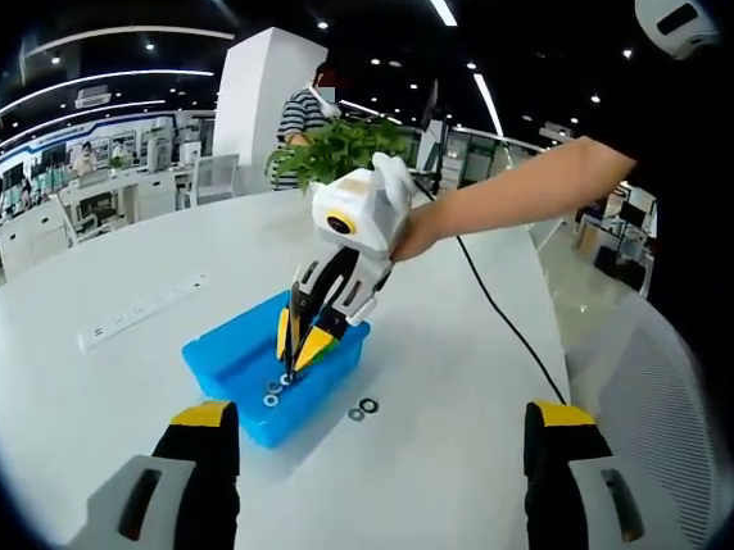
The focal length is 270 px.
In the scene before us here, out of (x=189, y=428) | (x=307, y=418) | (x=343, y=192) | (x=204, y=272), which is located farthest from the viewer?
(x=204, y=272)

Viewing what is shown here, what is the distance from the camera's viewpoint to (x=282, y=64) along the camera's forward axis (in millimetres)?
2428

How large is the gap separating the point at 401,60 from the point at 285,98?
2.100 m

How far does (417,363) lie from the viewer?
313mm

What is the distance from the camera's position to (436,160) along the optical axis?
1.897 meters

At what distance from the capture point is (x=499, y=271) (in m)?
0.644

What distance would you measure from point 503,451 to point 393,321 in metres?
0.238

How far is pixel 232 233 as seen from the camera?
0.641 meters

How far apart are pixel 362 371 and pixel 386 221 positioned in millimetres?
171

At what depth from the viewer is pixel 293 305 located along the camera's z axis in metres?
0.245

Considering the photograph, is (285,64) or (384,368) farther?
(285,64)

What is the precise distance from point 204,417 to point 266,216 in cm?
82.6

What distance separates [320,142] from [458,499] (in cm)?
73.7

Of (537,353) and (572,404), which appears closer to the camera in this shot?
(572,404)

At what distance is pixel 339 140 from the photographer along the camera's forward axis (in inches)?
25.12

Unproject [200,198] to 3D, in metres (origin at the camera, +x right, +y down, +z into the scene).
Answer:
(-1.504, -0.702, 2.048)

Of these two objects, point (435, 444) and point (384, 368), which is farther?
point (384, 368)

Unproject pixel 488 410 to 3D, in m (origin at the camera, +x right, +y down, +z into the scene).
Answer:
(0.132, 0.149, 0.249)

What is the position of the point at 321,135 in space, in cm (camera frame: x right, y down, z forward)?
(-12.6, -37.6, 65.5)

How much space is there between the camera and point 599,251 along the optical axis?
3.554 m

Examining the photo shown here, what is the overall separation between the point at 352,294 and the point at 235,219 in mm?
673

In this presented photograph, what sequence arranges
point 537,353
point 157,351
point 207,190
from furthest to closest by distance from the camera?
point 207,190, point 537,353, point 157,351

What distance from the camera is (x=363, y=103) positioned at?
4791 mm
